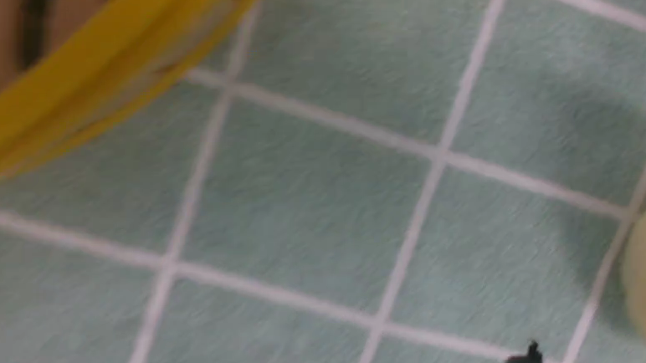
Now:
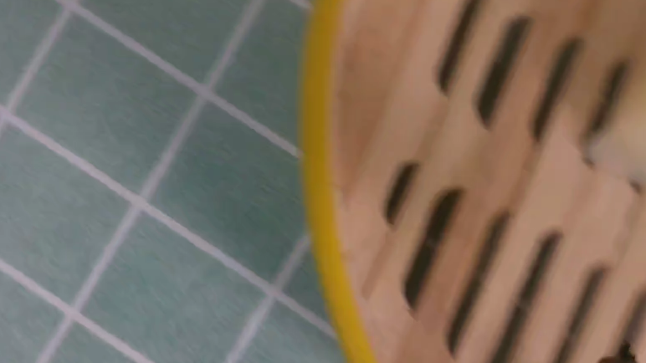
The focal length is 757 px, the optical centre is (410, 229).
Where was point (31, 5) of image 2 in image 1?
out of view
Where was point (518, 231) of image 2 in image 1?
out of view
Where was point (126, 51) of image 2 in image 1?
out of view
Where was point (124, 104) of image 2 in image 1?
out of view
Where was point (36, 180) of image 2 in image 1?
out of view
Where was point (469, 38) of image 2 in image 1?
out of view
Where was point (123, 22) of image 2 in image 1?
out of view
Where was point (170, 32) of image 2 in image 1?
out of view
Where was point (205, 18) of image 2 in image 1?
out of view
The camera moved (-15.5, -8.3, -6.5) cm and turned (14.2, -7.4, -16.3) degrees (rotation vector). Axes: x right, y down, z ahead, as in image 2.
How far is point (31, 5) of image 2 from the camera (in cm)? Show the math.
Same point in image 1: out of view, so can't triangulate
Depth by eye ≈ 24.4 cm
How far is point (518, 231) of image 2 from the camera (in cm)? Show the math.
Same point in image 1: out of view, so can't triangulate
Depth by eye ≈ 21.0 cm
